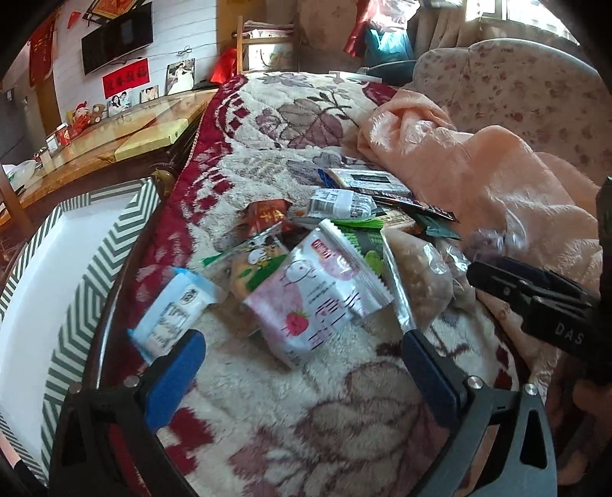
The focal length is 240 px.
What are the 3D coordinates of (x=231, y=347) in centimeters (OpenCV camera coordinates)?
(-4.9, 5.8, 15.1)

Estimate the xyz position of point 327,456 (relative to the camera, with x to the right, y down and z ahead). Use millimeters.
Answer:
(15, 116, 106)

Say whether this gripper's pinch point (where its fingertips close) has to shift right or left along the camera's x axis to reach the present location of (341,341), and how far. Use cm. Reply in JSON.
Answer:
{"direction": "right", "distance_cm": 2.8}

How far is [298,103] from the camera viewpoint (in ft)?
1.305

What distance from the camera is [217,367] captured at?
0.462ft

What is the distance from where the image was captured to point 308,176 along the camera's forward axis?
30.0cm

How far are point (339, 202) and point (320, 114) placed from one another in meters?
0.332

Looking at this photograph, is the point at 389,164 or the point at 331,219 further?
the point at 389,164

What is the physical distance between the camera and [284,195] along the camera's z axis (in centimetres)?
27.1

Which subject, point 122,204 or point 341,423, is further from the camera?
point 122,204

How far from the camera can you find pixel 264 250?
0.512 feet

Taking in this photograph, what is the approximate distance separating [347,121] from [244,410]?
493mm

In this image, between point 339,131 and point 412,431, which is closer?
point 412,431

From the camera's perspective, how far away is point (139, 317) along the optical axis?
16.5 cm

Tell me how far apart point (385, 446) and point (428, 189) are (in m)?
0.304

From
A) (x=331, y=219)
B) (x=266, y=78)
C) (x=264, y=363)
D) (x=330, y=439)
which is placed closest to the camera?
(x=330, y=439)

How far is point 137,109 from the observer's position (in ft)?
3.363

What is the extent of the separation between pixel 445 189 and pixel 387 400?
0.888 ft

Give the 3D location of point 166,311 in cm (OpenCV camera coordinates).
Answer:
(-9.4, 3.3, 14.0)

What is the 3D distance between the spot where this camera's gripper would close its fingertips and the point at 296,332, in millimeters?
6

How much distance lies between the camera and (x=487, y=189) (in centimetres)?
21.3

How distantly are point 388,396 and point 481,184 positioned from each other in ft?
0.894

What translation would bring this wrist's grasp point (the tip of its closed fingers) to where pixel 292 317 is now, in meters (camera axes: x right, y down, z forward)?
(-0.006, -0.004, 0.002)

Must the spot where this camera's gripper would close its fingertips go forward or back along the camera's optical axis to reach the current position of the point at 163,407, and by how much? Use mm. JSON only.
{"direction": "back", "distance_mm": 69}

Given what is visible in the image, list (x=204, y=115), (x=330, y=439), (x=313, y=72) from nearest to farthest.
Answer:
(x=330, y=439) → (x=204, y=115) → (x=313, y=72)

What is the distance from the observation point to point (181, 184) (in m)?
0.312

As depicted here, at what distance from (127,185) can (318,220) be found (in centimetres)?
23.7
